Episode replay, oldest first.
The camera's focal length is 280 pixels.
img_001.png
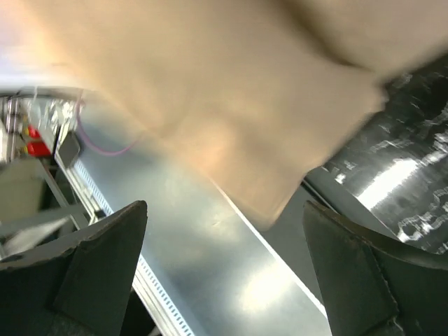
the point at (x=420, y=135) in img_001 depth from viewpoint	0.319 m
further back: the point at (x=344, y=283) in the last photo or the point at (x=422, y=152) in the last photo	the point at (x=422, y=152) in the last photo
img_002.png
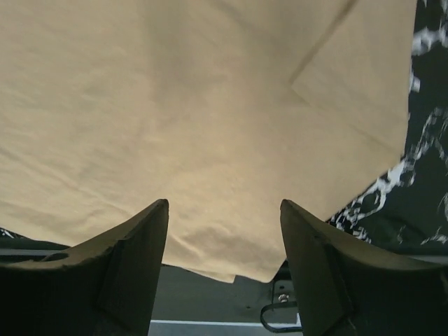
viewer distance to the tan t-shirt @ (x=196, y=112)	0.241 m
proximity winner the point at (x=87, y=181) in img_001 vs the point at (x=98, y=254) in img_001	the point at (x=98, y=254) in img_001
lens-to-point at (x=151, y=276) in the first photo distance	0.705 m
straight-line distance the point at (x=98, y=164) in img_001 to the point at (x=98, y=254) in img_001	0.760 m
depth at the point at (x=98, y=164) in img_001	0.780 m
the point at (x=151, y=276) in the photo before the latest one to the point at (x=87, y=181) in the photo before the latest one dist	0.360 m
